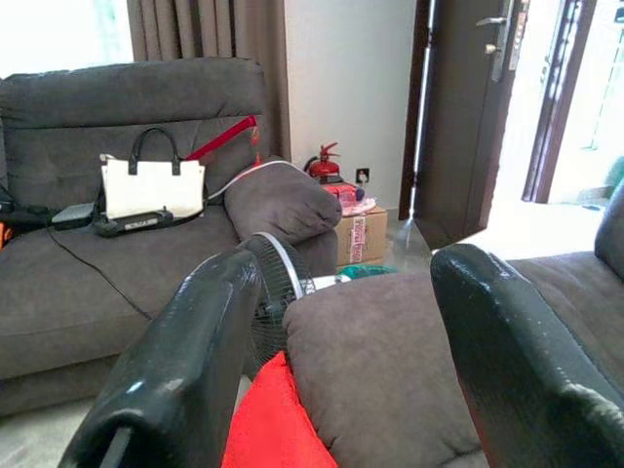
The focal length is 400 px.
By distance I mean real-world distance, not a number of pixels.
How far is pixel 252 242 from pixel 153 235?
38.6cm

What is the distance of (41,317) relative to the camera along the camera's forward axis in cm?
88.2

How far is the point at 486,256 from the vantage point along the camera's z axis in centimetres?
8.7

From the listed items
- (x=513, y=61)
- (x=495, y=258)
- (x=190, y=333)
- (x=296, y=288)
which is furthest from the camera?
(x=513, y=61)

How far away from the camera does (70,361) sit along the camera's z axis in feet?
3.078

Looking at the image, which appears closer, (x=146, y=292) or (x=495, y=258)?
(x=495, y=258)

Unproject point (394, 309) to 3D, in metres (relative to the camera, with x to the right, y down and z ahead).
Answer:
(0.118, 0.115, 0.558)

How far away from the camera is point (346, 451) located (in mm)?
456

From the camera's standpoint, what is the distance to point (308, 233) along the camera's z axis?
1.005 meters

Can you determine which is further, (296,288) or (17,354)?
(17,354)

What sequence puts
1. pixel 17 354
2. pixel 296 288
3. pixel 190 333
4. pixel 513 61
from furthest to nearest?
1. pixel 513 61
2. pixel 17 354
3. pixel 296 288
4. pixel 190 333

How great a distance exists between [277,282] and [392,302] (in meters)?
0.258

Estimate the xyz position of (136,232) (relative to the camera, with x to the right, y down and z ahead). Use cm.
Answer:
(-47.9, 1.1, 107.9)

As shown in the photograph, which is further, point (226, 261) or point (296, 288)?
point (296, 288)

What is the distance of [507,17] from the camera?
1199 mm

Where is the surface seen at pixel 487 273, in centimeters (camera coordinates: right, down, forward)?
(3.6, 0.9, 8.0)

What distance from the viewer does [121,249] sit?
3.307 feet

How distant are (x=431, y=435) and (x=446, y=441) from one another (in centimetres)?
2.3

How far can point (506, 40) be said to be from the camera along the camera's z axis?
121.1cm

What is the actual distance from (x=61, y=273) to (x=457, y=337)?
1.055 metres

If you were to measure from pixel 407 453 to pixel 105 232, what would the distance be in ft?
2.986

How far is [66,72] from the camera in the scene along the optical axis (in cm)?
131.5

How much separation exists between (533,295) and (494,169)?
4.567 ft
